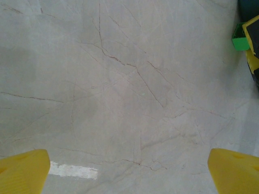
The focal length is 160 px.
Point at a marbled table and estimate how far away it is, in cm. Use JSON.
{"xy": [121, 81], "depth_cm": 14.1}
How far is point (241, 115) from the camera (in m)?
0.322
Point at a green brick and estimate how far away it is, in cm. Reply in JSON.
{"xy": [241, 42], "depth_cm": 23.9}
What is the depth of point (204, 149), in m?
0.253
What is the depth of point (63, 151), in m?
0.120
